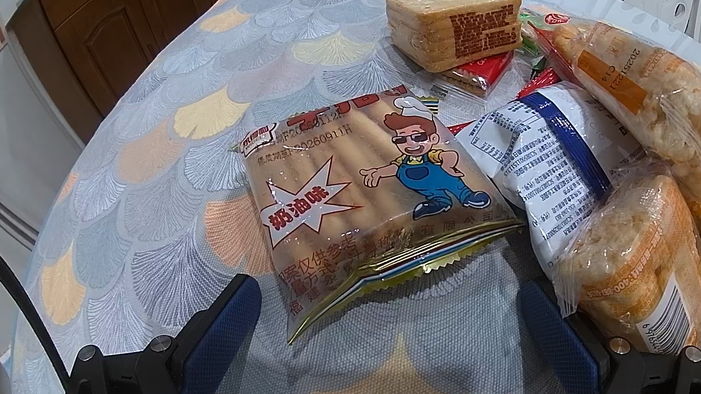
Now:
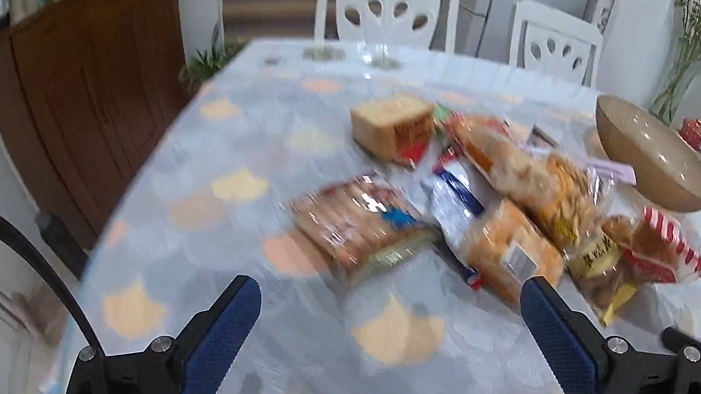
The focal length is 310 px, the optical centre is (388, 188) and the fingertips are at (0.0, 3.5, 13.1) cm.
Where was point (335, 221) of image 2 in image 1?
[302, 184]
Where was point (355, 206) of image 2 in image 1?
[352, 154]
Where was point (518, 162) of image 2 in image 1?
[694, 93]
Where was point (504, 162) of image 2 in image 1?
[670, 91]
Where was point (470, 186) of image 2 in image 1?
[587, 134]
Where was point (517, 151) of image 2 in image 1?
[691, 71]
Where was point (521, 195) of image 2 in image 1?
[688, 166]
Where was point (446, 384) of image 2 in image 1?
out of view
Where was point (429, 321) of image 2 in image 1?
out of view
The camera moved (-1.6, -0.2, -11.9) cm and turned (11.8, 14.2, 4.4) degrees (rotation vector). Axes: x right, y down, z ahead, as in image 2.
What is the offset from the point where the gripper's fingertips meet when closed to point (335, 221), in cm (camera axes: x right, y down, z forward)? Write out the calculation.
Same point in image 1: (302, 184)
Lens distortion: small
Without the rotation = (302, 184) rotated by (-11.8, -14.2, -4.4) degrees = (210, 263)
Parallax in x = 210 - 335 = -125 px
Pixels from centre = 210 - 388 = -178 px
Depth = (focal length · move right - pixels from centre · move ahead) / parallax = (310 · (-1.6) - (-178) · (-11.9)) / (-125) = (-496 - 2118.2) / (-125) = -2614.2 / (-125) = 20.9 cm
Right of the camera = (x - centre x) · depth / focal length = (335 - 388) · 20.9 / 310 = -3.6 cm
Down from the camera = (y - centre y) · depth / focal length = (221 - 188) · 20.9 / 310 = 2.2 cm
From the fingertips = (right, down, depth) - fingertips = (-3.6, 2.2, 20.9) - (0.0, 3.5, 13.1) = (-3.6, -1.3, 7.8) cm
If I closed now, would that point be between the fingertips? no
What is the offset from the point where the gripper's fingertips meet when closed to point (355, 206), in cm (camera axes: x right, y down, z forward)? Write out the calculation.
Same point in image 1: (352, 154)
Lens distortion: small
Without the rotation = (352, 154) rotated by (-11.8, -14.2, -4.4) degrees = (270, 224)
Parallax in x = 270 - 355 = -85 px
Pixels from centre = 270 - 388 = -118 px
Depth = (focal length · move right - pixels from centre · move ahead) / parallax = (310 · (-1.6) - (-118) · (-11.9)) / (-85) = (-496 - 1404.2) / (-85) = -1900.2 / (-85) = 22.4 cm
Right of the camera = (x - centre x) · depth / focal length = (355 - 388) · 22.4 / 310 = -2.4 cm
Down from the camera = (y - centre y) · depth / focal length = (206 - 188) · 22.4 / 310 = 1.3 cm
From the fingertips = (right, down, depth) - fingertips = (-2.4, 1.3, 22.4) - (0.0, 3.5, 13.1) = (-2.4, -2.2, 9.3) cm
If I closed now, would that point be between the fingertips? no
